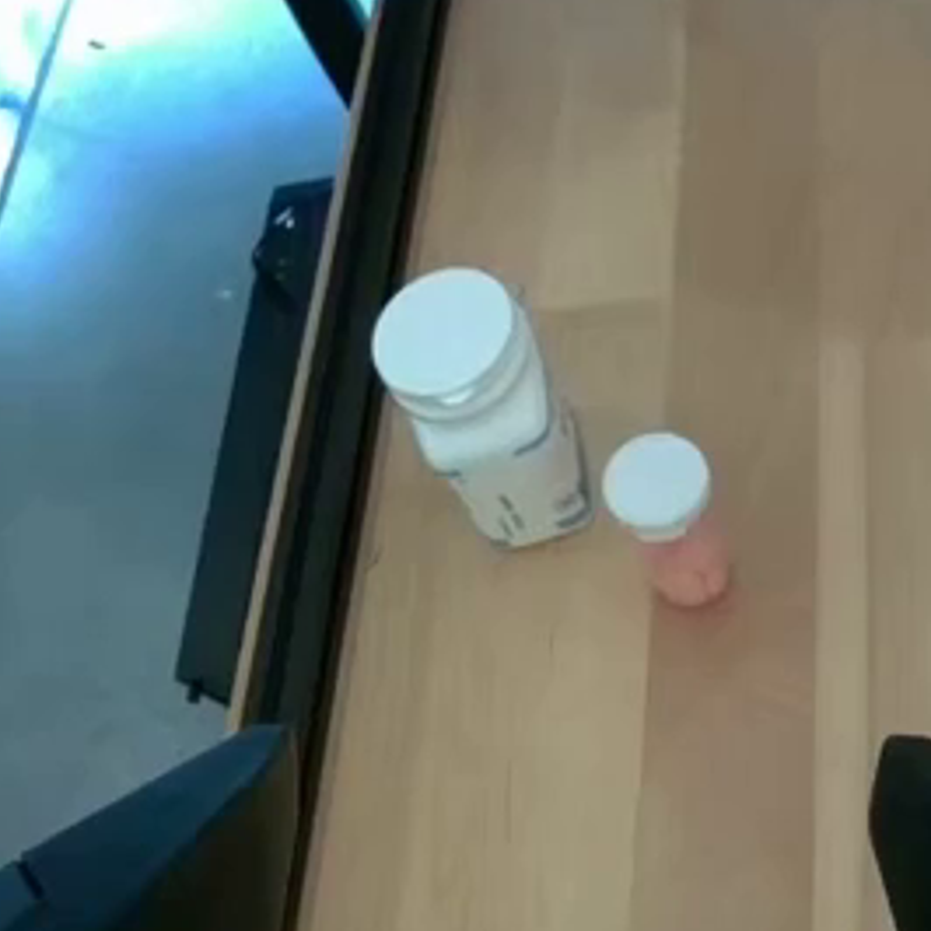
> Would pulling the small pink bottle at column 659, row 470 to the left bring it closer to the centre of the photo?
yes
> If the small pink bottle at column 659, row 470 had been mistakenly moved to exactly where the white bottle at column 456, row 348 is, which way would it need to go back in the image, left or right?
right
